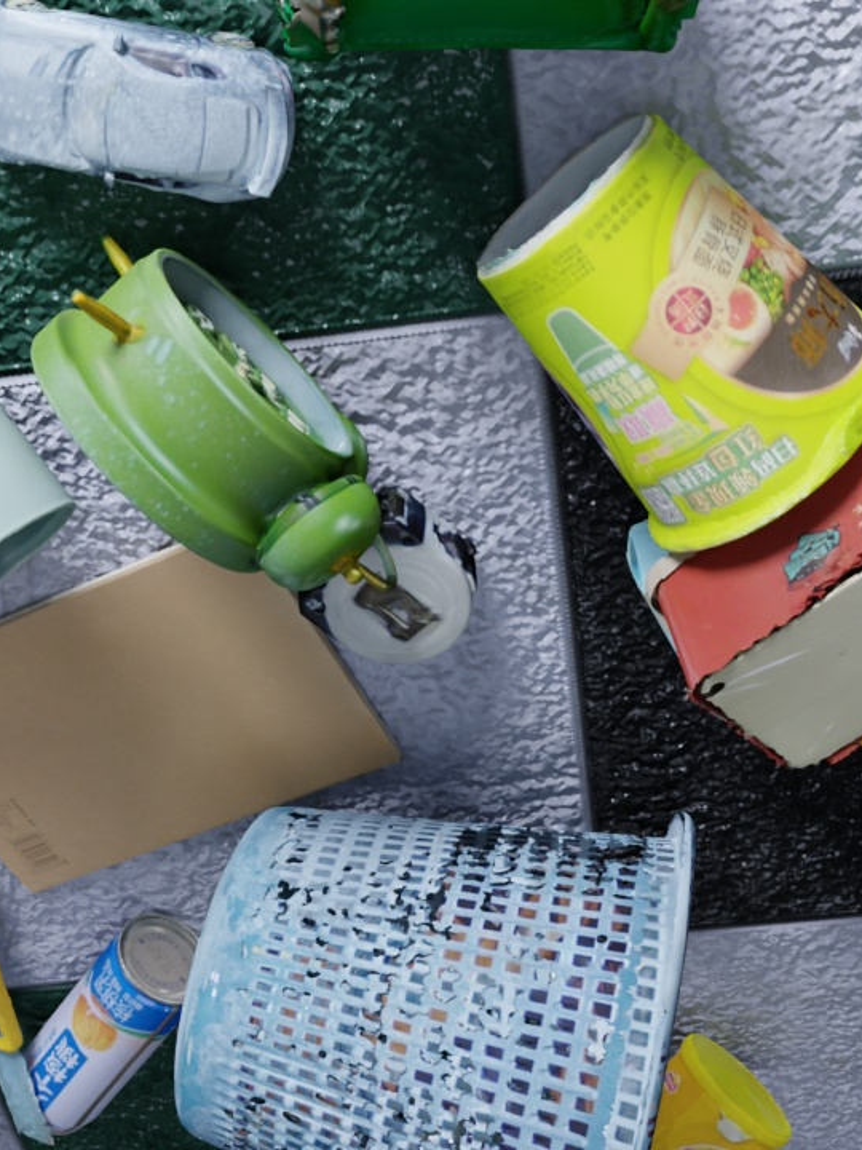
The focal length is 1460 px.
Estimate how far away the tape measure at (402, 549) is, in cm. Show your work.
Opposite edges: (449, 526), (350, 652)
Real size ≈ 6.7 cm
Size in pixels = √((449 - 350)² + (652 - 526)²) = 160 px
Depth = focal length · real size / size in pixels = 1460 · 6.7 / 160 = 61.1 cm
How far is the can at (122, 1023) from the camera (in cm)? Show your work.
Opposite edges: (192, 929), (41, 1110)
Real size ≈ 12.3 cm
Size in pixels = √((192 - 41)² + (1110 - 929)²) = 236 px
Depth = focal length · real size / size in pixels = 1460 · 12.3 / 236 = 76.1 cm
